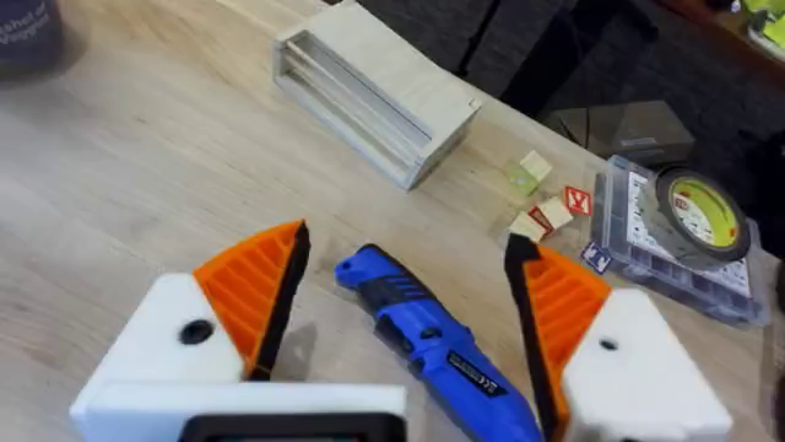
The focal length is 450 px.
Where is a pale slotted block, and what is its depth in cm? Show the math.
Pixel: (373, 91)
Edge pixels: (335, 132), (406, 41)
Size in pixels = √((406 - 335)² + (132 - 41)²) = 115 px
Real size ≈ 12.1 cm
Distance from the camera = focal length × real size / size in pixels = 450 × 12.1 / 115 = 47.3 cm
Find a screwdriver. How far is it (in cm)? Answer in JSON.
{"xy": [422, 338], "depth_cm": 32.5}
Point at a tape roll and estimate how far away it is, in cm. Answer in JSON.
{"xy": [687, 221], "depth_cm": 48.0}
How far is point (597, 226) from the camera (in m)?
0.466
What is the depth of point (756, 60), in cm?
103.8
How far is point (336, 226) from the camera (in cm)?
40.1
